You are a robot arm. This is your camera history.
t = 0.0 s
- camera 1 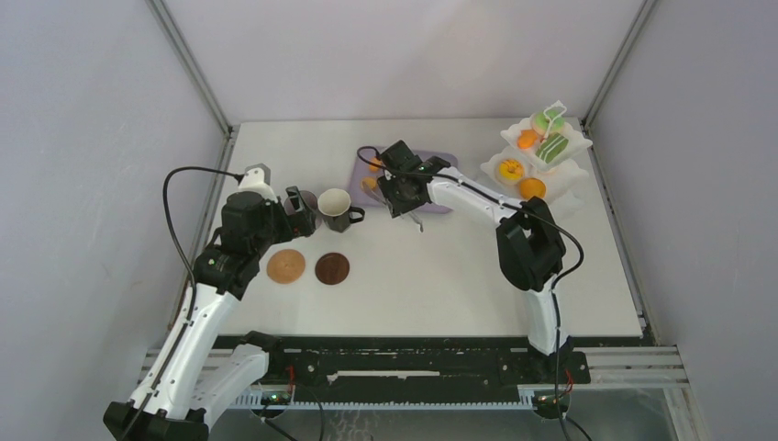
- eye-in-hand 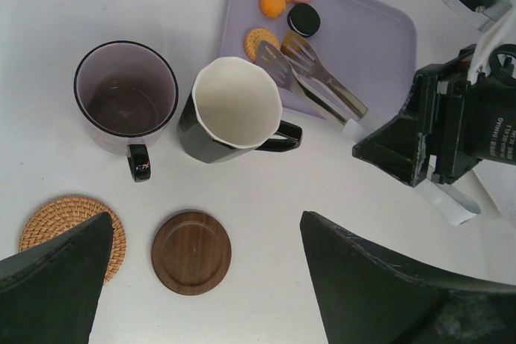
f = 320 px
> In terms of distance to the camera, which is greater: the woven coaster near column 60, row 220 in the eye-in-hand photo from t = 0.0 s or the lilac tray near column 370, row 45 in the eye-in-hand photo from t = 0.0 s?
lilac tray
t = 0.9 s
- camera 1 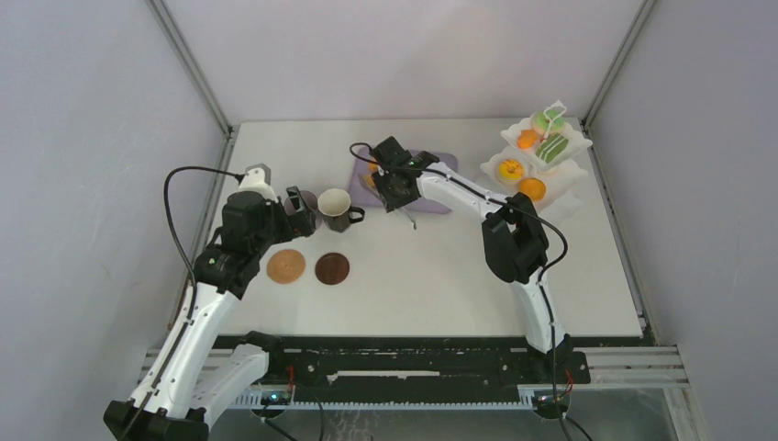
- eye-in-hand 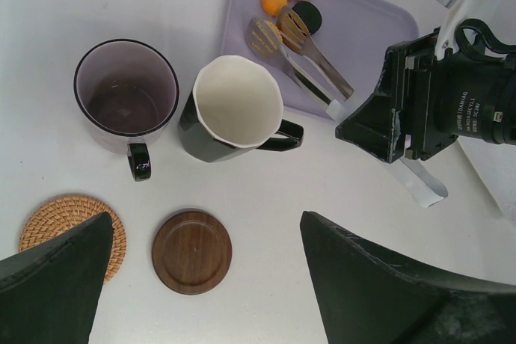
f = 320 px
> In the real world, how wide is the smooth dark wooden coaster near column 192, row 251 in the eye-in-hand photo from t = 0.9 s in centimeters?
9.0
